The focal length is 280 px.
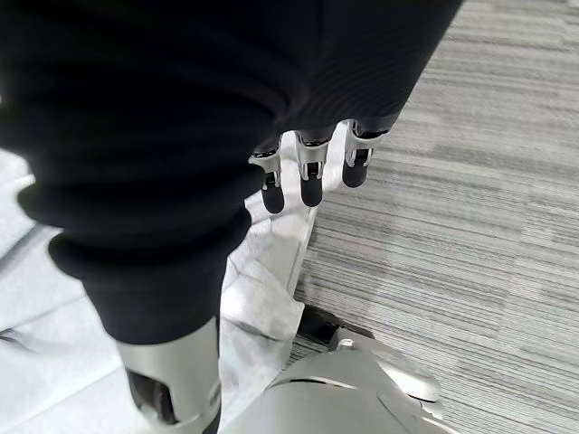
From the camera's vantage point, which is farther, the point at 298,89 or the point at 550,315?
the point at 550,315

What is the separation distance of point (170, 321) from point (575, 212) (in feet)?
2.789

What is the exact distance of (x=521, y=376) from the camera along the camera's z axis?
550mm

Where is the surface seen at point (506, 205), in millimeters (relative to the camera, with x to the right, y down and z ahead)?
(492, -54, 612)

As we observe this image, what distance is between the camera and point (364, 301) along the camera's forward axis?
606mm

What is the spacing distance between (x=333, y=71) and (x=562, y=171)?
819 millimetres

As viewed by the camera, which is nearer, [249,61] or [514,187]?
[249,61]

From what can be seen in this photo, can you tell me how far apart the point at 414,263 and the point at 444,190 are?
177 mm

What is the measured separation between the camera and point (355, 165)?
0.160 meters

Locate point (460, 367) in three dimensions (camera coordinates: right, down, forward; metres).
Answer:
(0.362, 0.268, 0.561)

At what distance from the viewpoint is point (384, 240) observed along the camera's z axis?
62.8 cm

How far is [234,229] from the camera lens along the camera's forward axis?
0.069 m

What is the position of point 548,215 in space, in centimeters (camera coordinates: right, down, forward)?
(57.4, -3.2, 59.9)

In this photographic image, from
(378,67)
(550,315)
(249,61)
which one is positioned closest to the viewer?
(249,61)

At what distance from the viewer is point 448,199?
0.628 meters

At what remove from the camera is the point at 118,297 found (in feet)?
0.182

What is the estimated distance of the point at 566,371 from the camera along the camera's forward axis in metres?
0.547

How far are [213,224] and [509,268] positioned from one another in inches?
28.49

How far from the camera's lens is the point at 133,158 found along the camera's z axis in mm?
43

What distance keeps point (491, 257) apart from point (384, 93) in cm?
66.2

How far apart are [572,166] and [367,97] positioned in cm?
81.9

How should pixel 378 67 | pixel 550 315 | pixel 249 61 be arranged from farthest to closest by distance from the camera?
pixel 550 315
pixel 378 67
pixel 249 61
